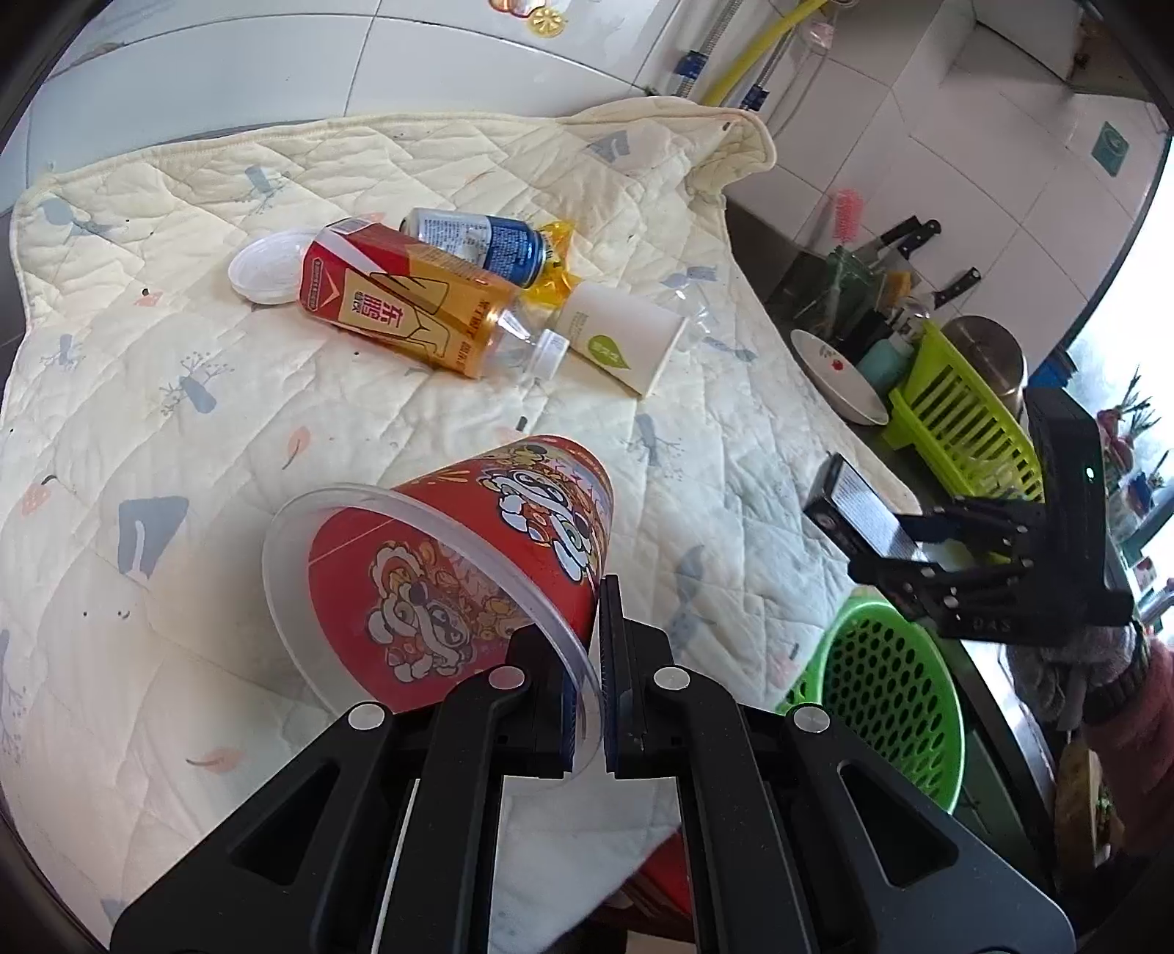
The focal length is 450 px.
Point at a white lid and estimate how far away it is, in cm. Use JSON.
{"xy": [552, 346], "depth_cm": 26.6}
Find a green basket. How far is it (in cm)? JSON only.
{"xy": [947, 412], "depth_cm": 47.4}
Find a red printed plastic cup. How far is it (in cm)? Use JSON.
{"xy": [397, 594], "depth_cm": 12.6}
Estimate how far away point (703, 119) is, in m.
0.365
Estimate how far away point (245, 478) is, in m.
0.174
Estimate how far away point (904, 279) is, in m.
0.642
